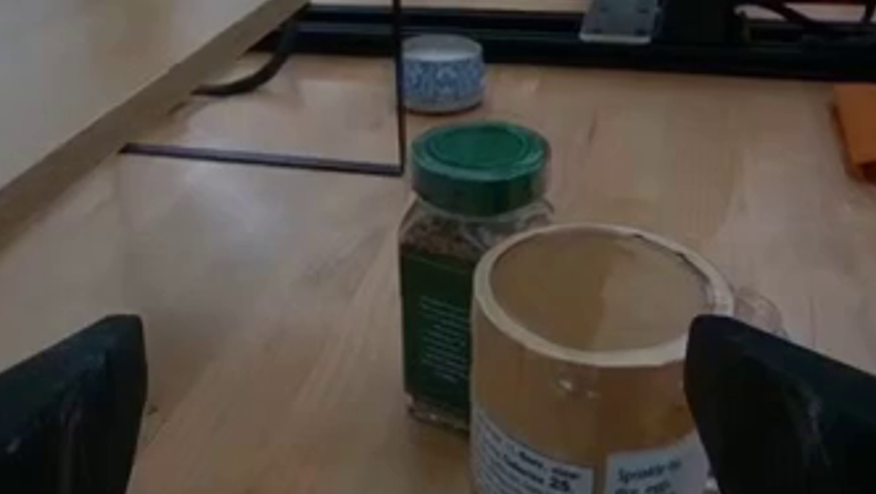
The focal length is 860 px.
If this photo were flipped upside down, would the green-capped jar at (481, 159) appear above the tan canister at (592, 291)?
no
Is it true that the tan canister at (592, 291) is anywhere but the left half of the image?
yes
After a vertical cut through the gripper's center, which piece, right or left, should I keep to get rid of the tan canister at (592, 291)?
left
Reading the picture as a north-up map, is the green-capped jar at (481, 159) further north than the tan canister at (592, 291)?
yes
